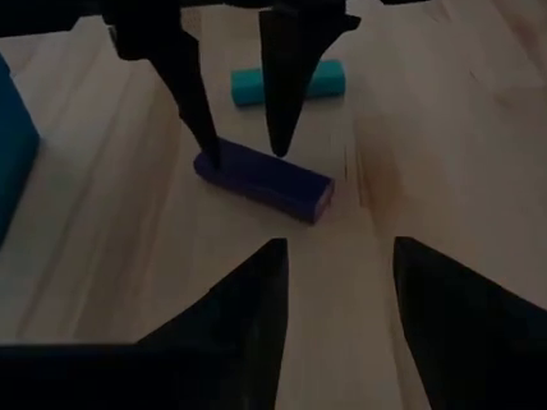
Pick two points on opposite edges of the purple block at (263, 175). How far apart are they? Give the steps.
True span ≈ 2.7 cm
Endpoints: (254, 199), (272, 156)
Span in pixels = √((272 - 254)² + (199 - 156)²) = 47 px
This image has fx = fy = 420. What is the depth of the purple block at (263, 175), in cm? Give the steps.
Distance = focal length × true span / span in pixels = 420 × 2.7 / 47 = 24.1 cm
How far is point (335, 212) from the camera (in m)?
0.217
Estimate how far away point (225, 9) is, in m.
0.371
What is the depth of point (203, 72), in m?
0.310
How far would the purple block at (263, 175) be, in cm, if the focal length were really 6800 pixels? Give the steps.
Distance = focal length × true span / span in pixels = 6800 × 2.7 / 47 = 390.6 cm
